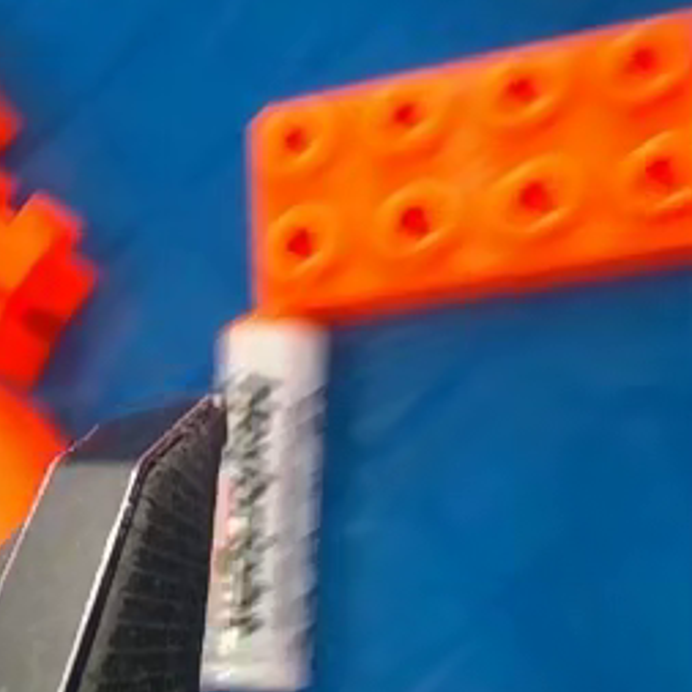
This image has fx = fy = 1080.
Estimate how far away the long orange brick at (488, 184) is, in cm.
14.2
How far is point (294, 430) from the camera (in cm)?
13.6
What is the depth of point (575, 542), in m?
0.128
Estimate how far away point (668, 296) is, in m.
0.131
